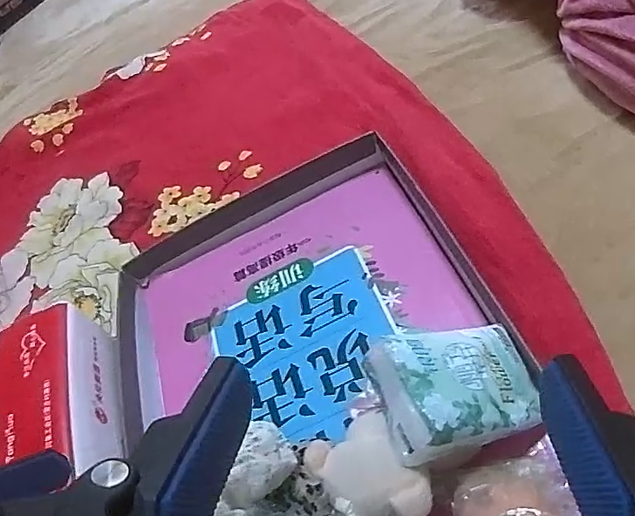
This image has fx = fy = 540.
<question>I want to know how far the spot at pixel (496, 78) is from the camera. [cm]</question>
<answer>42.3</answer>
<question>I want to know how far the spot at pixel (6, 302) is from the camera. [cm]</question>
<answer>50.0</answer>
<question>I want to know how far the spot at pixel (429, 374) is from the camera. [cm]</question>
<answer>20.9</answer>
<question>I want to know how far the spot at pixel (393, 118) is from the camera. [cm]</question>
<answer>41.7</answer>
<question>I want to know how far the spot at pixel (64, 271) is from the camera. [cm]</question>
<answer>48.5</answer>
<question>I want to know how far the spot at pixel (203, 320) is from the camera. [cm]</question>
<answer>36.9</answer>
<question>Estimate the real-world distance between the spot at pixel (496, 78) and the spot at pixel (203, 320). [cm]</question>
<answer>31.0</answer>
